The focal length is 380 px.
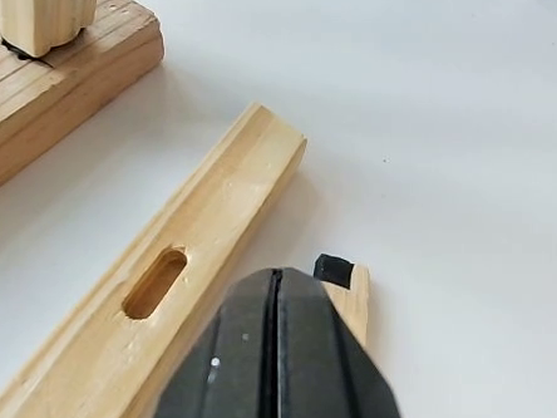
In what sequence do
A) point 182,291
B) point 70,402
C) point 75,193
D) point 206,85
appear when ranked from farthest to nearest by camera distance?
1. point 206,85
2. point 75,193
3. point 182,291
4. point 70,402

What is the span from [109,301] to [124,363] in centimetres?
2.2

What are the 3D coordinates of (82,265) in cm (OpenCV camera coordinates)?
(-7.5, 2.2, 14.8)

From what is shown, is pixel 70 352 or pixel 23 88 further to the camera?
pixel 23 88

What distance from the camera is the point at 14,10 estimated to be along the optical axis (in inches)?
6.15

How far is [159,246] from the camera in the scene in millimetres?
140

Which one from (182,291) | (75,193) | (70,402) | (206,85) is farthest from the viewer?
(206,85)

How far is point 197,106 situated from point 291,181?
63 mm

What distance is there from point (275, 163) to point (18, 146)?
0.337 ft

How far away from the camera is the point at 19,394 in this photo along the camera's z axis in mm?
105

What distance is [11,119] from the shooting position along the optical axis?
0.496ft

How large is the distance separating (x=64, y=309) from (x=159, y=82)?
12.6 centimetres

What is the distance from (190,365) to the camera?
0.065 meters

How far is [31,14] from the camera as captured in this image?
154 mm

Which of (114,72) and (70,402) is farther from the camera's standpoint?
(114,72)

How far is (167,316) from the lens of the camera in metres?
0.127

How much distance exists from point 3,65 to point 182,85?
0.078 meters

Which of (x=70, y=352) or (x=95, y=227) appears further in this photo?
(x=95, y=227)

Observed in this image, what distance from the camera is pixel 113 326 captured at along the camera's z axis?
0.400 ft

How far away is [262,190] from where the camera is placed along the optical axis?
0.168 m

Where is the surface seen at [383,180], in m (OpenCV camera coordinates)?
(0.060, -0.016, 0.219)

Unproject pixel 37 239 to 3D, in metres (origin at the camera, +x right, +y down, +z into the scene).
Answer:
(-0.092, 0.012, 0.148)

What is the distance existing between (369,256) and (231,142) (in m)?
0.086
